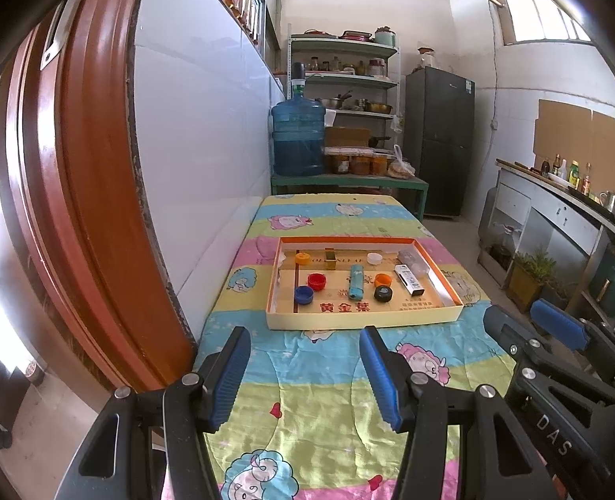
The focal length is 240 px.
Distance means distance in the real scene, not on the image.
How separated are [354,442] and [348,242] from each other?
0.389 metres

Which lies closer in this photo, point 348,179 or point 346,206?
point 346,206

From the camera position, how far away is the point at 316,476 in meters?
0.153

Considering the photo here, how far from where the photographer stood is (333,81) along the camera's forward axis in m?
1.922

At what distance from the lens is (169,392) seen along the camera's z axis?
0.062 metres

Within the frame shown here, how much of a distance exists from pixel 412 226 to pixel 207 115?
1.941ft

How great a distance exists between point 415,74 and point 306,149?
159.3 cm

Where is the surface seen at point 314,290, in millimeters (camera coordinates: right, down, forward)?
(11, 67, 396)

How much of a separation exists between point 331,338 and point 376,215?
499mm

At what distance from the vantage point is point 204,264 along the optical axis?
0.359m

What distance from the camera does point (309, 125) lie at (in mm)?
1067

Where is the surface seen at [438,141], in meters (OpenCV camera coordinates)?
(1.170, -1.002, 1.811)

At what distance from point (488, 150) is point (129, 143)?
8.539 feet

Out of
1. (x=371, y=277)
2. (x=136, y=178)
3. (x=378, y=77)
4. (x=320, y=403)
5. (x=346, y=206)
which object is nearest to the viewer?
(x=136, y=178)

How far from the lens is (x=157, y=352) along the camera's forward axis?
0.704ft

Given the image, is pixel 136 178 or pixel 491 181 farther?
pixel 491 181

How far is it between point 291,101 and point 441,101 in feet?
4.984

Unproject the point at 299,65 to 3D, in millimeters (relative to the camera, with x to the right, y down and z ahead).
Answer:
(-36, -905, 931)

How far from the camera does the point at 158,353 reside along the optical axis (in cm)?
21.6

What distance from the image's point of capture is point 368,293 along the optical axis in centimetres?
39.1

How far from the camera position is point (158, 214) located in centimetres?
23.1

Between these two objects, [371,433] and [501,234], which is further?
[501,234]

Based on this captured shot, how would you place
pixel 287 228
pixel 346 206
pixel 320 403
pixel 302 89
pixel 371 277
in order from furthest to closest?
pixel 302 89
pixel 346 206
pixel 287 228
pixel 371 277
pixel 320 403
